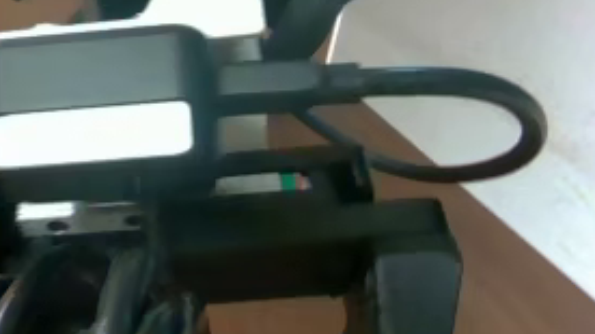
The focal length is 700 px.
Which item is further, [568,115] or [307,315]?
[568,115]

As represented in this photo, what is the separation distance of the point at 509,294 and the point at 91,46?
0.74 metres

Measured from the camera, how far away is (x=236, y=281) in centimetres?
17.2

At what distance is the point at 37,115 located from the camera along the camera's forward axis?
0.357 feet

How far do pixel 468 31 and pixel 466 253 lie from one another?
285mm

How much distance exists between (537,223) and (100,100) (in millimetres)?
825

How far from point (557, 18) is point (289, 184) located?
0.73 metres

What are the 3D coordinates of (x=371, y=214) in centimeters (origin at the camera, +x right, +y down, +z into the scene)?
(1.6, 1.1, 17.0)

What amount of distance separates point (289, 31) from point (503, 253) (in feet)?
2.30

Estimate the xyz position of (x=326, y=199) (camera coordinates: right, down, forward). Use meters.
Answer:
(0.006, 0.007, 0.172)

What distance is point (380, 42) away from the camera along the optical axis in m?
1.09

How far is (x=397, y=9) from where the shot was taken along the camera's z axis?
1.05m

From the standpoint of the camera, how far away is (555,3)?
0.83 meters

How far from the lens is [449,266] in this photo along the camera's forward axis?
0.541 ft

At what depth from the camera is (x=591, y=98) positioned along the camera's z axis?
80.4 centimetres

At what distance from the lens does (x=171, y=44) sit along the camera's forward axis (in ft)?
0.37

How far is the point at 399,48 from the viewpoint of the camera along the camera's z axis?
3.460 feet

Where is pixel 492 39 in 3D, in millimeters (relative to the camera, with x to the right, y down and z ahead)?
(228, -156, 909)

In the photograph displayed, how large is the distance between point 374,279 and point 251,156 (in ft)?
0.13
